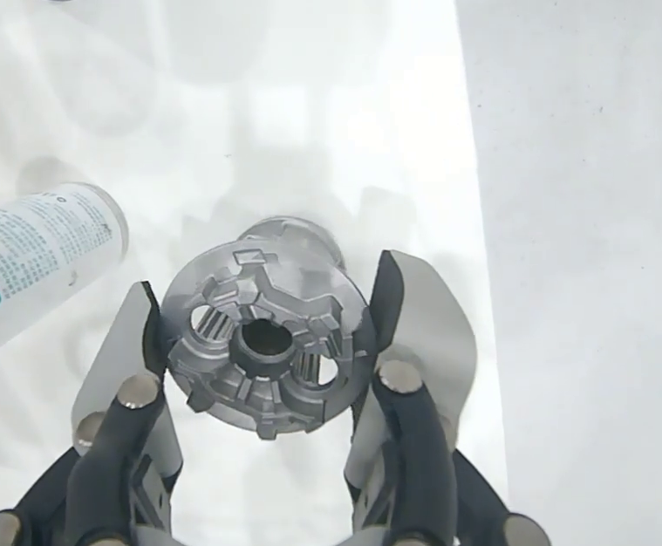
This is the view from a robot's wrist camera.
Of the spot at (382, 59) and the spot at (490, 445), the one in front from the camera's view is the spot at (382, 59).
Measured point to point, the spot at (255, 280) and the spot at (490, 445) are one hundred forty-two millimetres apart.
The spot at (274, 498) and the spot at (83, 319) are one hundred thirty-three millimetres apart.
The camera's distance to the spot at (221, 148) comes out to one hundred forty-nine millimetres.
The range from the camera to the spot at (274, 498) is two hundred twenty millimetres.
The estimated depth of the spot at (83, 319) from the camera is one hundred ninety-one millimetres.
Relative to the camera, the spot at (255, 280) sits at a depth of one hundred three millimetres.
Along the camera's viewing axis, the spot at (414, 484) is seventy-one millimetres out.
